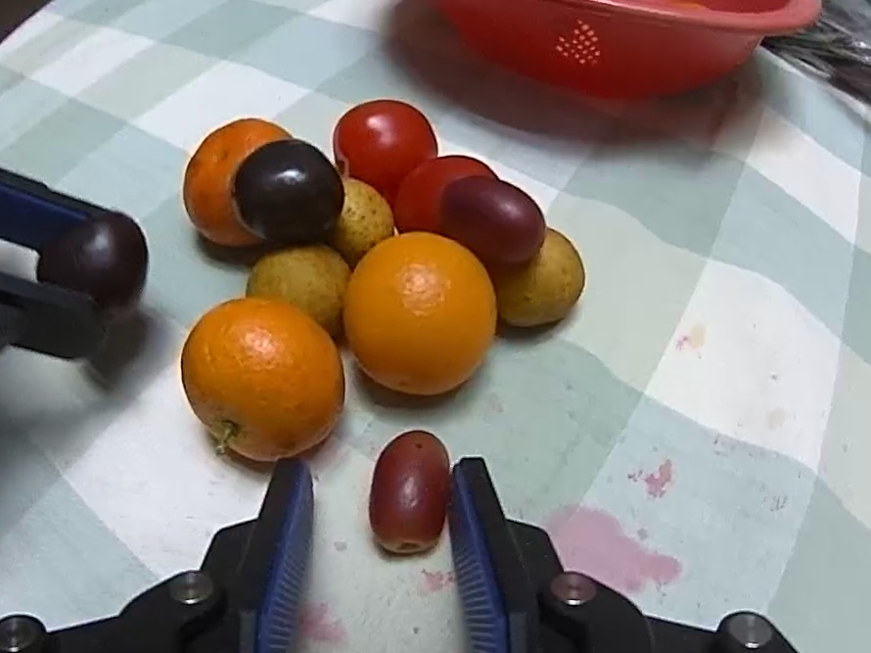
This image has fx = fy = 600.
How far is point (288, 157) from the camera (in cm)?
13.8
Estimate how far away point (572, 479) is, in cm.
13.1
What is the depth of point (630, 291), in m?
0.160
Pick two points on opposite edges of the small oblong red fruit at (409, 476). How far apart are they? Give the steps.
Real size: about 2.7 cm
Edges: (409, 431), (409, 556)
Size in pixels = 556 - 431 = 125 px
